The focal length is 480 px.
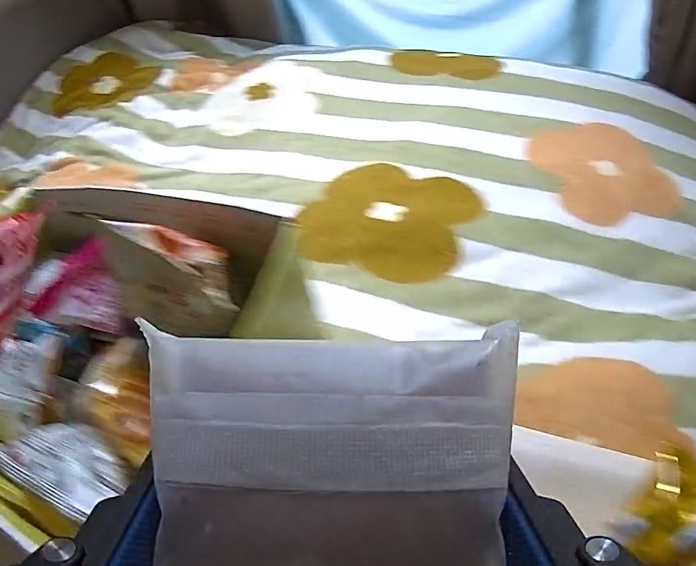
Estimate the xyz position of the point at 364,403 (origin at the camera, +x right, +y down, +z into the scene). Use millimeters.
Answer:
(3, 24, 93)

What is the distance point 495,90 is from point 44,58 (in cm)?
120.9

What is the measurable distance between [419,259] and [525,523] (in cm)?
59.5

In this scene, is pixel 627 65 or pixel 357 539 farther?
pixel 627 65

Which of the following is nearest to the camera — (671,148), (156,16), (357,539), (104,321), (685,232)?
(357,539)

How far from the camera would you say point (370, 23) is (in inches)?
51.66

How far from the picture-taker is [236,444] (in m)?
0.092

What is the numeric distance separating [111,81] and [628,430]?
4.328 ft

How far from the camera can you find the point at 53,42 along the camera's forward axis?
110.1cm

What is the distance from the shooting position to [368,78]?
3.264 ft

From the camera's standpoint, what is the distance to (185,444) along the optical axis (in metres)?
0.093

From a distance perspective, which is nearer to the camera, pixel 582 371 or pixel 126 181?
pixel 582 371

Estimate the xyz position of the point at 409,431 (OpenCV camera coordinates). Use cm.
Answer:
(1.2, 2.9, 9.2)

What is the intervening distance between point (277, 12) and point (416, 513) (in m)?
1.532

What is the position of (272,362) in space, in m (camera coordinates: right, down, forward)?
(-0.015, 0.016, 0.097)

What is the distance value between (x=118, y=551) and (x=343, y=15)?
152.4 centimetres

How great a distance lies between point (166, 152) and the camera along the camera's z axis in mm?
942

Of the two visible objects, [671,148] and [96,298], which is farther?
[671,148]

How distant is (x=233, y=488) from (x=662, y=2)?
1246 mm

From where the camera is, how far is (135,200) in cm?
35.6

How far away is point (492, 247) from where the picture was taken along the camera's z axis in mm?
668

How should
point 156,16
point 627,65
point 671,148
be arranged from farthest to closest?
point 156,16
point 627,65
point 671,148

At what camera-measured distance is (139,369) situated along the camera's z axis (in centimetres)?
28.9
